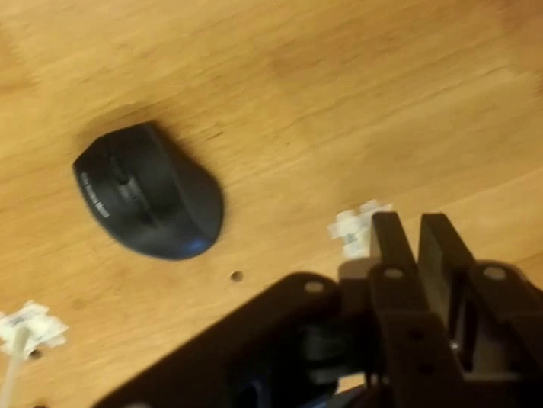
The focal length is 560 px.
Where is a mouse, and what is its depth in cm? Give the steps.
Position in the image: (152, 193)
Edges: (92, 142), (207, 248)
Span in pixels = sqrt((207 - 92)**2 + (248 - 142)**2) = 156 px
Actual span ~ 10.0 cm
Depth = focal length * actual span / span in pixels = 560 * 10.0 / 156 = 35.9 cm
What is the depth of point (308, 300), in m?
0.115
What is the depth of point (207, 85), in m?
0.345
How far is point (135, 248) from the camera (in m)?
0.354
